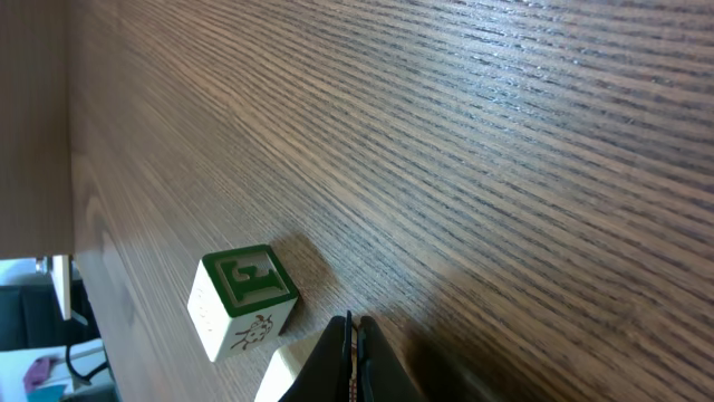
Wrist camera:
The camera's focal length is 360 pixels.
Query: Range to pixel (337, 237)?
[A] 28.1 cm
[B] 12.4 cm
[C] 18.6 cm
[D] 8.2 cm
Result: [B] 12.4 cm
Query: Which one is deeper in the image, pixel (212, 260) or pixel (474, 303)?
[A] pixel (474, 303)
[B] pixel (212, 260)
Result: [B] pixel (212, 260)
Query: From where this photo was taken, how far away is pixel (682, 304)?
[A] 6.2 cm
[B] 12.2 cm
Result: [A] 6.2 cm
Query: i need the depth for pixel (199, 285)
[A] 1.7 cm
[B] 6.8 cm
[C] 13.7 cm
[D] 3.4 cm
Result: [C] 13.7 cm
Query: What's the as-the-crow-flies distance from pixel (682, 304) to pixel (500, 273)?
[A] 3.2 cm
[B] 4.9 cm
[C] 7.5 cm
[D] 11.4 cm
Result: [A] 3.2 cm
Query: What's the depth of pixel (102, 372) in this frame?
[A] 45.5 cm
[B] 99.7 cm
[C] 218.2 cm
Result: [C] 218.2 cm
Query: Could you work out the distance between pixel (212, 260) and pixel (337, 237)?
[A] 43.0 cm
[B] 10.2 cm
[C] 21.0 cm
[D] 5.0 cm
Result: [D] 5.0 cm
